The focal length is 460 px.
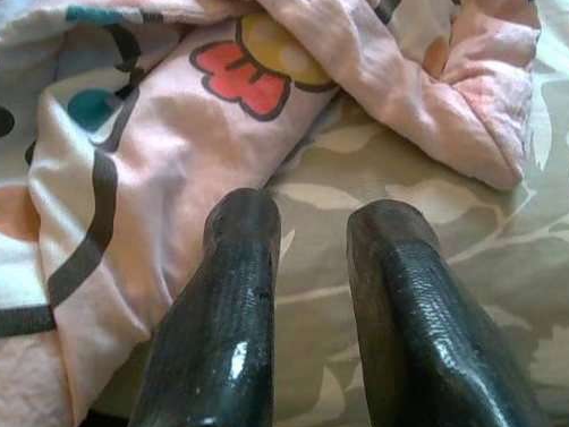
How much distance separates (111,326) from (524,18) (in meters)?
0.25

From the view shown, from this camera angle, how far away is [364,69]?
0.704ft

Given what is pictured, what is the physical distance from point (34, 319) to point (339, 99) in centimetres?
17.6

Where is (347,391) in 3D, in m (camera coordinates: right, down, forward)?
(0.030, 0.086, 0.223)

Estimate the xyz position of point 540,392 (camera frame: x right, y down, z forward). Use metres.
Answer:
(0.123, 0.086, 0.222)

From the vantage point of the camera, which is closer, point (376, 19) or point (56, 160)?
point (56, 160)

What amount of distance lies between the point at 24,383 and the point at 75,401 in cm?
2.1

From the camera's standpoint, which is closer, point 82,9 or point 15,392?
point 15,392

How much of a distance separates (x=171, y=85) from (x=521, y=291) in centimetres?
18.8

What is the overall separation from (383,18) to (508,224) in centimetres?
11.8

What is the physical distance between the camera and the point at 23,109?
0.19 meters

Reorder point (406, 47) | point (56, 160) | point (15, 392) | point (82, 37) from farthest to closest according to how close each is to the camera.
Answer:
1. point (406, 47)
2. point (82, 37)
3. point (56, 160)
4. point (15, 392)

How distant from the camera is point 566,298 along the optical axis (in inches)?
8.27

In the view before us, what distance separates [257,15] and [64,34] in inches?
3.65

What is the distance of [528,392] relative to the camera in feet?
0.18

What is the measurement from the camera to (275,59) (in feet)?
0.72

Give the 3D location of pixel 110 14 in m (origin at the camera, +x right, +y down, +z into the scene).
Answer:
(-0.078, -0.089, 0.196)

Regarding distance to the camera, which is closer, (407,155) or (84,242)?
(84,242)

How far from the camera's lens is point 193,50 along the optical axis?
0.711 feet

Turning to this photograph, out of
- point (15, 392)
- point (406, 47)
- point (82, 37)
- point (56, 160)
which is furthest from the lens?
point (406, 47)

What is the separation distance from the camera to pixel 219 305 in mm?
61

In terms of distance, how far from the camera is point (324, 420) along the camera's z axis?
0.793 feet

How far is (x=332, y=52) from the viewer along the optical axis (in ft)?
0.69
